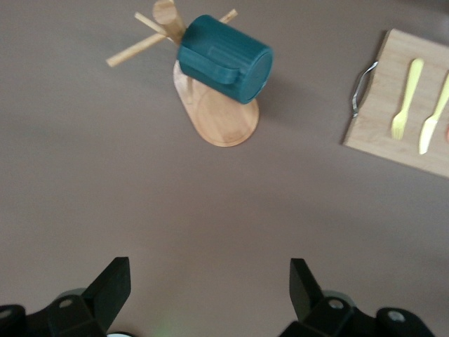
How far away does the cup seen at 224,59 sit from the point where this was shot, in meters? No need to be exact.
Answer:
~0.31 meters
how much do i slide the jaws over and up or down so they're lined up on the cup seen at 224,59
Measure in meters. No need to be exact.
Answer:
0.01 meters to the right, 0.18 meters up
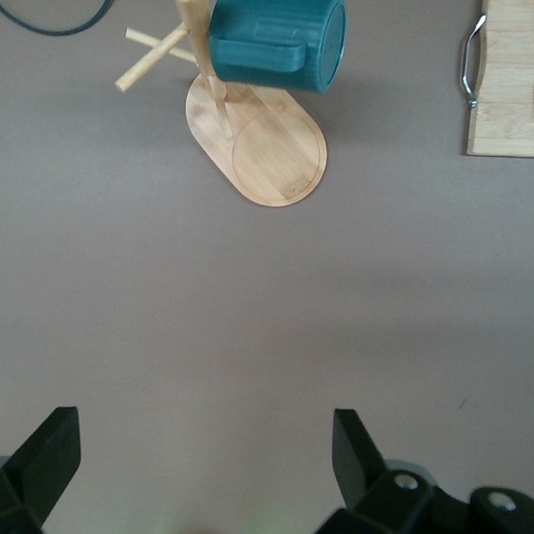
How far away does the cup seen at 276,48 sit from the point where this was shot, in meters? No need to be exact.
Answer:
~0.33 meters
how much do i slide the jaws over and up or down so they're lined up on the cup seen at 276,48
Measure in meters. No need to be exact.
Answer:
0.04 meters to the right, 0.22 meters up
